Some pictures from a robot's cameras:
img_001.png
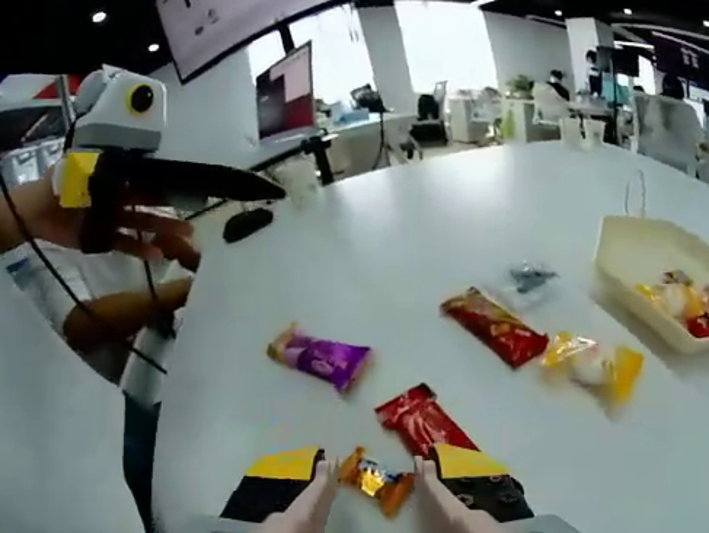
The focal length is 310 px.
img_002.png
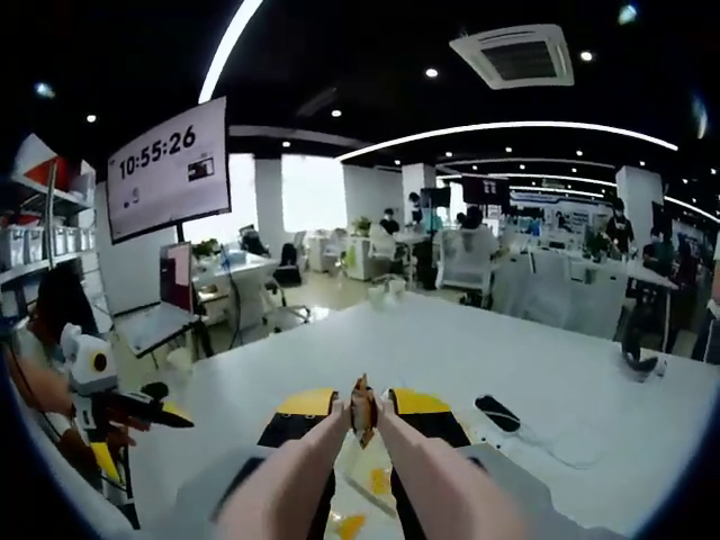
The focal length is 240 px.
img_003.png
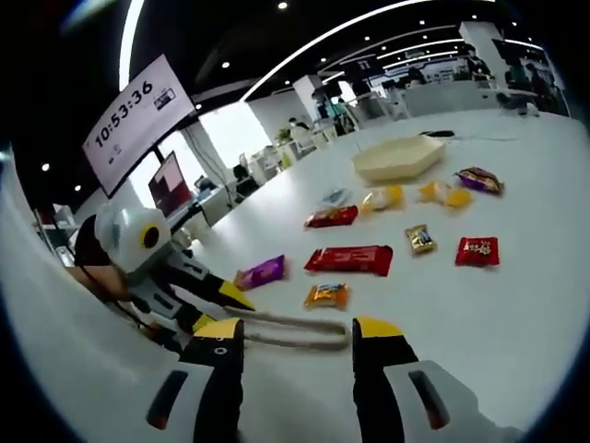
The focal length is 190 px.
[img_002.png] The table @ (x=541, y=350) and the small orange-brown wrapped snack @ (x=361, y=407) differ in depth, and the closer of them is the small orange-brown wrapped snack.
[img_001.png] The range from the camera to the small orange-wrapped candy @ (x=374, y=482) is 0.133 meters.
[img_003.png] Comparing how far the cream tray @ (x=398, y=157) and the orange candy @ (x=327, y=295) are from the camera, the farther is the cream tray.
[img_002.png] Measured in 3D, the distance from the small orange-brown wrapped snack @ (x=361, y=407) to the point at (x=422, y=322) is 0.746 meters.
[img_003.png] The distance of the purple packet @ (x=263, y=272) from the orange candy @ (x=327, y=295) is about 0.103 meters.
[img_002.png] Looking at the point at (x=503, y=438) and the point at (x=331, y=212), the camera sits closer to the point at (x=503, y=438).
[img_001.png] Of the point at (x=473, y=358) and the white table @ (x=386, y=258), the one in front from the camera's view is the point at (x=473, y=358).
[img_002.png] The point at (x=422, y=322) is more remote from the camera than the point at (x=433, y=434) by 0.759 meters.
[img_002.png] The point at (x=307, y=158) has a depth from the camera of 4.914 meters.
